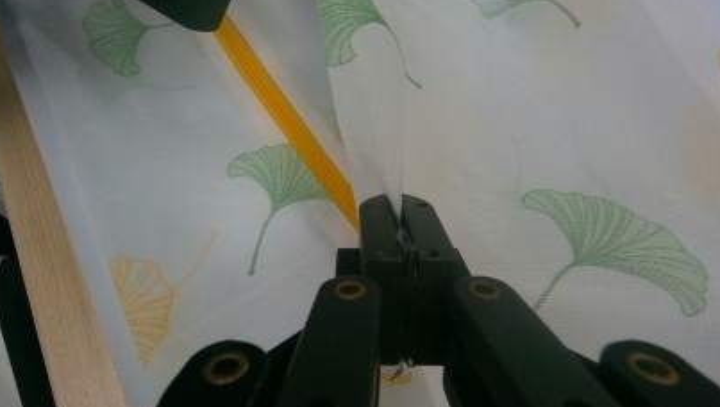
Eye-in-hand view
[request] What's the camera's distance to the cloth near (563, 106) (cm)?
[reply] Somewhere near 18.1 cm.
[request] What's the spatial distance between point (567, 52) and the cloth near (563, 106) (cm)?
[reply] About 3.6 cm, straight-line.
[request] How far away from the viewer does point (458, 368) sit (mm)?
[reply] Roughly 71 mm.
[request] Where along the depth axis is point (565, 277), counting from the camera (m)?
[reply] Roughly 0.145 m.
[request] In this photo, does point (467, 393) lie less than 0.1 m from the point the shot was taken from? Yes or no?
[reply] Yes
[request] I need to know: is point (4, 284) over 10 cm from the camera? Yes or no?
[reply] Yes
